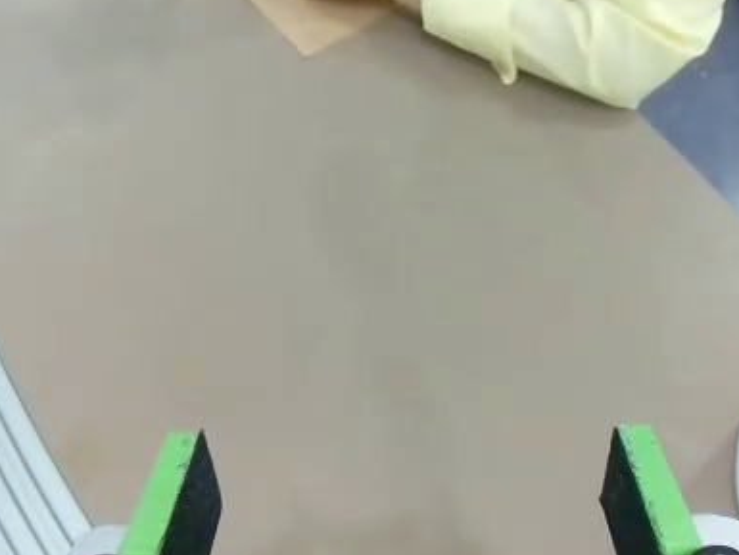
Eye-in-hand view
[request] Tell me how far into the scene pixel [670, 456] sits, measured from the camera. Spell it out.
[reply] fifty centimetres
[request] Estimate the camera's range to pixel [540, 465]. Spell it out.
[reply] fifty centimetres
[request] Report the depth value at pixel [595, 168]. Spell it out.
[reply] sixty centimetres
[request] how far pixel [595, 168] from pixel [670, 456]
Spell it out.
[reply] twenty-six centimetres
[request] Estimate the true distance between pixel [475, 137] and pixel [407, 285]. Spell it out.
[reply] sixteen centimetres
